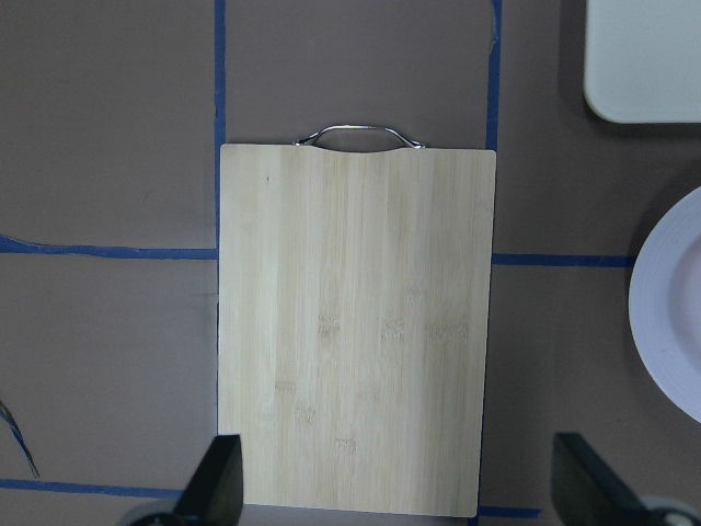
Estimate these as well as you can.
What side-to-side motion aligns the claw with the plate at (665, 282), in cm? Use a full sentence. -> I need to move sideways to line up with the plate at (665, 282), and the move is 24.9 centimeters right.
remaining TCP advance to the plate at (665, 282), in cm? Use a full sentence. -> Only counting the approach direction, the plate at (665, 282) is forward of the fingertip plane by 26.5 centimeters.
